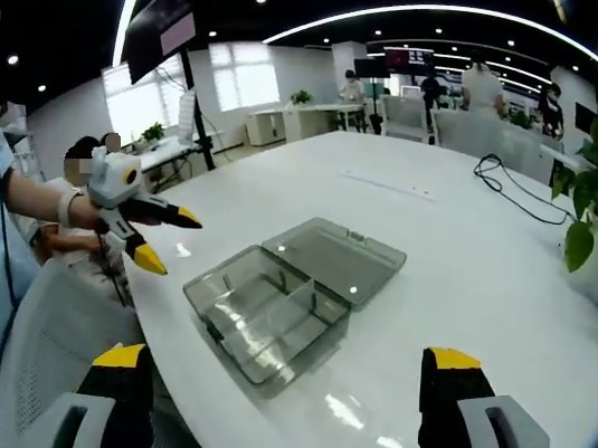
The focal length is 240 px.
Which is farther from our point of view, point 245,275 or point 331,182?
point 331,182

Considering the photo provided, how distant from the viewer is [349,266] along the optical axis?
0.285m

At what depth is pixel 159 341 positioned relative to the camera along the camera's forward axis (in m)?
0.231

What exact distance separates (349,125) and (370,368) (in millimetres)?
4071

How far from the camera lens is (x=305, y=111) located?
140.60 inches

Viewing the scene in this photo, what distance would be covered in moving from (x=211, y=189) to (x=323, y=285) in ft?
1.795

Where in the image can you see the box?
(269, 301)

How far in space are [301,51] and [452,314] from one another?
646.0 centimetres

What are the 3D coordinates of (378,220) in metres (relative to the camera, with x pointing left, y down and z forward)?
(-0.145, -0.008, 0.417)

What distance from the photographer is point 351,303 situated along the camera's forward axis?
209 millimetres

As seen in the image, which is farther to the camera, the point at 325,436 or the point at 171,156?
the point at 171,156

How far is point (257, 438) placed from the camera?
0.137 metres

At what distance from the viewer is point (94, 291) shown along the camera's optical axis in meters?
0.220

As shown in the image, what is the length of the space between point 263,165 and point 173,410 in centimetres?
75.0

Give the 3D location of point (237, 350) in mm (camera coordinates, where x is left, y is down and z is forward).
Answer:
(57, 118, 194)

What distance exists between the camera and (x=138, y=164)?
0.268 meters

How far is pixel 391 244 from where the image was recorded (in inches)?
13.89

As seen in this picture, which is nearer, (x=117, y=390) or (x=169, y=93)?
(x=117, y=390)
